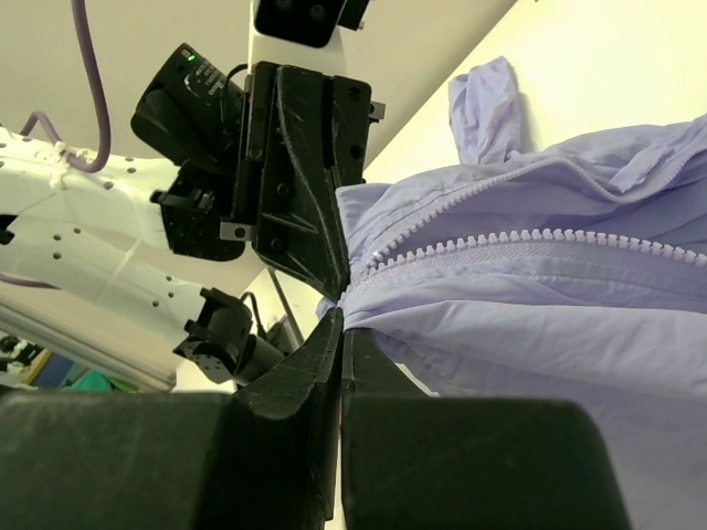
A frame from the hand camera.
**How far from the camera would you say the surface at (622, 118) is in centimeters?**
~43.1 cm

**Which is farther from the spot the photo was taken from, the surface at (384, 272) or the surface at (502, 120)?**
the surface at (502, 120)

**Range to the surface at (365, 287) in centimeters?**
~13.7 cm

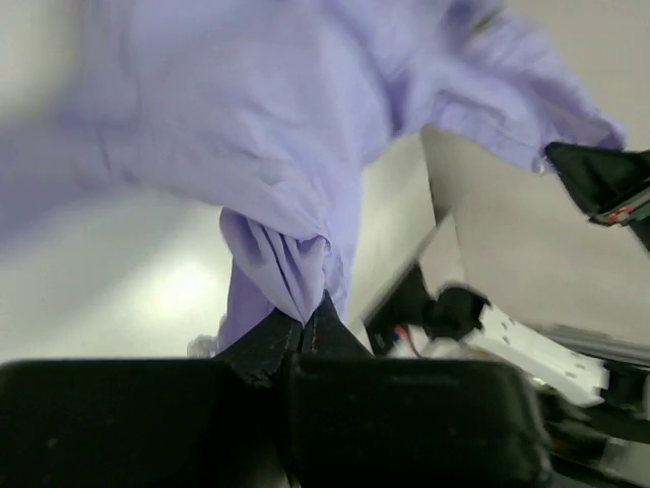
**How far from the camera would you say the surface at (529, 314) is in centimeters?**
~89.6 cm

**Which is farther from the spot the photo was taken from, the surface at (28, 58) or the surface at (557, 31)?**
the surface at (557, 31)

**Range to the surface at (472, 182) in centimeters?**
~82.9 cm

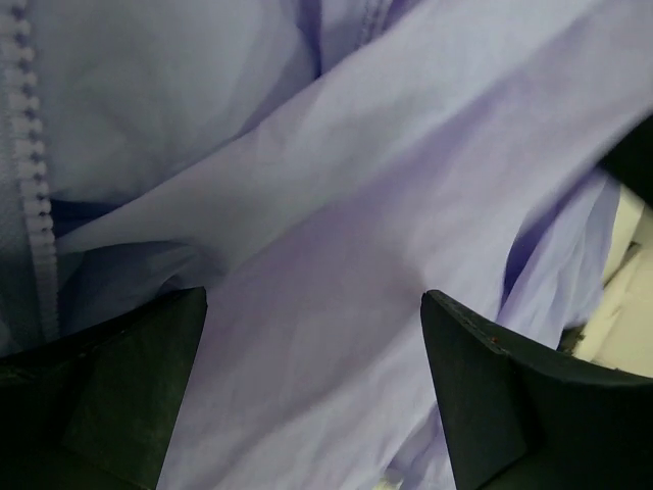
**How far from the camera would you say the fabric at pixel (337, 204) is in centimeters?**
~15.9 cm

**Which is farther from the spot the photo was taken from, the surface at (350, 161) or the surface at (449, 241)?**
the surface at (449, 241)

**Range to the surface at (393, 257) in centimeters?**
~18.2 cm

